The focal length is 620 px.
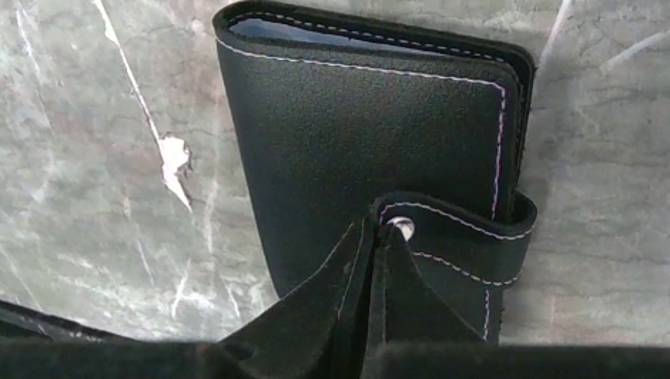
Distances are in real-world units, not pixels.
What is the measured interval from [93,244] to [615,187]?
21.9 cm

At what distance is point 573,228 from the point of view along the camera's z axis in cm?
15.4

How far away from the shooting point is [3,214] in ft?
0.977

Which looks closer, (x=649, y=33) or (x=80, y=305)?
(x=649, y=33)

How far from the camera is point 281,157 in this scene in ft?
0.519

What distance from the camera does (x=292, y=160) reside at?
157 millimetres

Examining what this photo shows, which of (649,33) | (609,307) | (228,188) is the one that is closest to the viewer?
(649,33)

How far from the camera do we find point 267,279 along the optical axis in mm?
234

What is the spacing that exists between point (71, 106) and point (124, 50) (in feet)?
0.139

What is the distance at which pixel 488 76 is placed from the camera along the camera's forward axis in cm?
12.3

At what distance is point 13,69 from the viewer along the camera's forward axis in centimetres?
22.0

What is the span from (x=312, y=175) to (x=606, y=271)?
0.081m

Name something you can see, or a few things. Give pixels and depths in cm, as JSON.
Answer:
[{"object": "cover", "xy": [369, 126], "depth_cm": 14.0}, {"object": "snap-button strap", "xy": [469, 241], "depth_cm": 14.5}]

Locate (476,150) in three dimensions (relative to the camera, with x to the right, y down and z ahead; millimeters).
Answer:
(31, -9, 132)

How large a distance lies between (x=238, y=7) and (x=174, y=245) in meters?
0.122

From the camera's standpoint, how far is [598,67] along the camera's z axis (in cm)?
12.4

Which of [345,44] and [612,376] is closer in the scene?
[612,376]

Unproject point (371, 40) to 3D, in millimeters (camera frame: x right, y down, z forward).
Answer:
(8, -33, 137)
